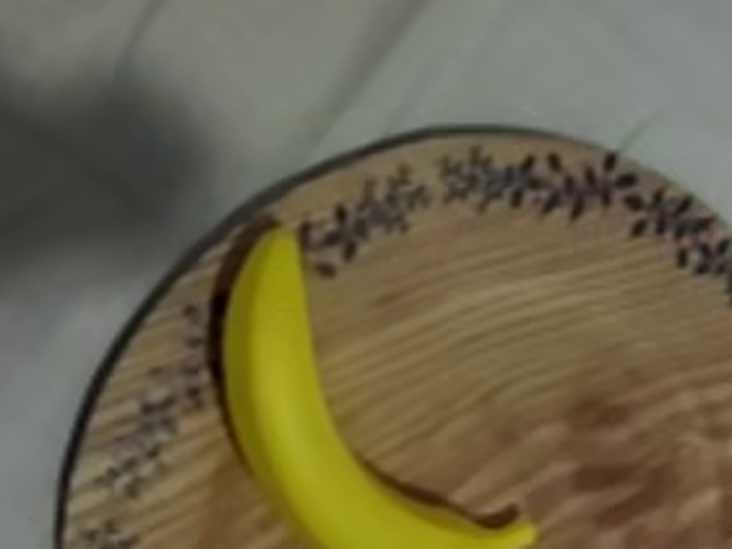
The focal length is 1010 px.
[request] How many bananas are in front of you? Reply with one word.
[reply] One
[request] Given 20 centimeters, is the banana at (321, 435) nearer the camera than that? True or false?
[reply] false
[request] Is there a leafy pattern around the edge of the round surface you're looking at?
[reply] Yes, dark leafy sprigs run around its rim.
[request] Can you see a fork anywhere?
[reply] No, no fork in view.
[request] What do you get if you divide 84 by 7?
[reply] 84 divided by 7 is 12.
